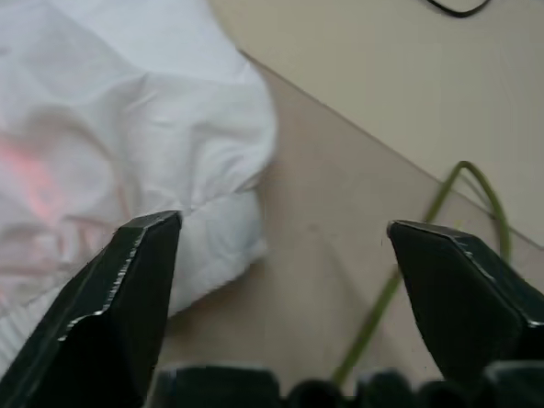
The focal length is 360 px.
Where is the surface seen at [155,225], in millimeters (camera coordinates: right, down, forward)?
(-26, 5, 81)

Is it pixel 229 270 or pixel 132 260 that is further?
pixel 229 270

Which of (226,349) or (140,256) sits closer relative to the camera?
(140,256)

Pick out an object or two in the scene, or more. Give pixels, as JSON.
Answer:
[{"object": "wire hanger", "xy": [376, 312]}]

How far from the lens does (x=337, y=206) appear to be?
0.622 ft

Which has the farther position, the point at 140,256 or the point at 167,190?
the point at 167,190

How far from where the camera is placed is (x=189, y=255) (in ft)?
0.371

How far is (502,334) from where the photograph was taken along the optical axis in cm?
6.2

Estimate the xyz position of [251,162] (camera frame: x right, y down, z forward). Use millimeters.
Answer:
(-7, -15, 130)

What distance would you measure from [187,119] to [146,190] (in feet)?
0.099

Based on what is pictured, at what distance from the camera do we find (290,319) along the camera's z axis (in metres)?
0.149

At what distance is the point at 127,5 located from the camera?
0.515 feet

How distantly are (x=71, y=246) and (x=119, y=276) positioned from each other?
1.61 inches

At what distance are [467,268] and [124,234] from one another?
0.068 metres

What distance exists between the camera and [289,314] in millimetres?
150

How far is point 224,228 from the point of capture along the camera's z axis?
120 millimetres

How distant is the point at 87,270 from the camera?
0.215ft

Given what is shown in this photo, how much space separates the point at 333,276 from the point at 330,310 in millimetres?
16
